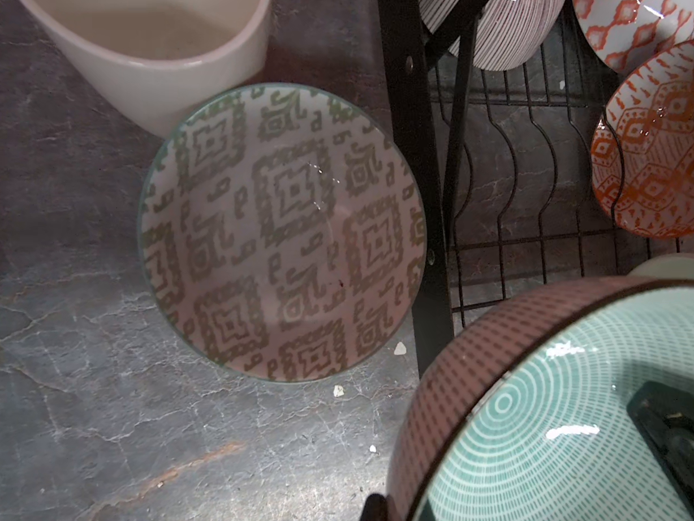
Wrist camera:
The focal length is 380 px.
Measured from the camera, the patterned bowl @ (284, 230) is 20.7 cm away.
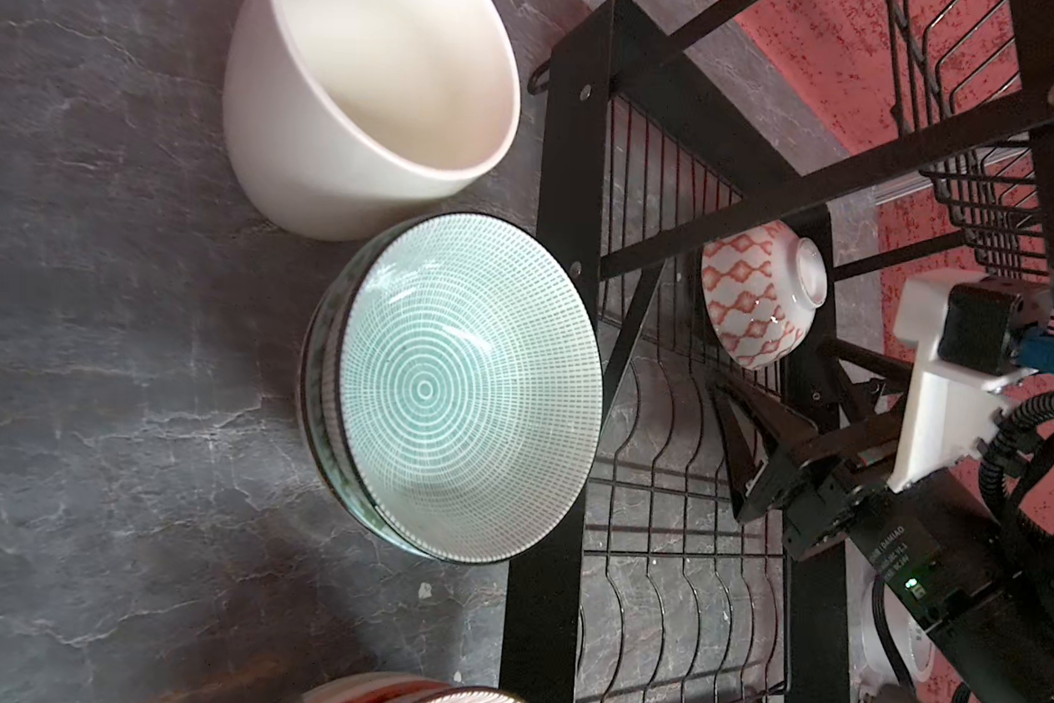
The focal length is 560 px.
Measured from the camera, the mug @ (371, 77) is 22.7 cm away.
